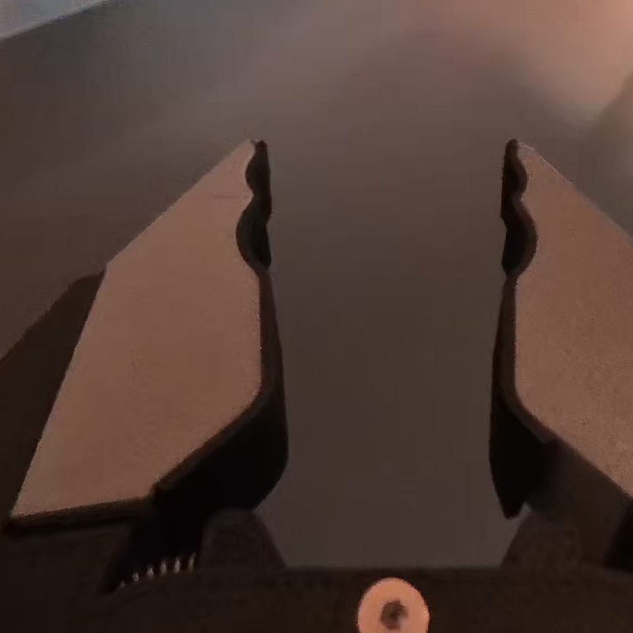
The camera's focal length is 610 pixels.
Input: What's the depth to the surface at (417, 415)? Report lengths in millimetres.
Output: Roughly 189 millimetres.
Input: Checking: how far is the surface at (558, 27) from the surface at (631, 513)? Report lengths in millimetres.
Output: I'd say 241 millimetres.
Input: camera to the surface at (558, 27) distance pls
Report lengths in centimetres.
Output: It's 24 centimetres away.
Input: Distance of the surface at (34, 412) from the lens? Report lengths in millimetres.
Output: I'd estimate 79 millimetres.
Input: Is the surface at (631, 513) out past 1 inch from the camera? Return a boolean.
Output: true
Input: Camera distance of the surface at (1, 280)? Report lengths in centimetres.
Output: I'd estimate 21 centimetres.
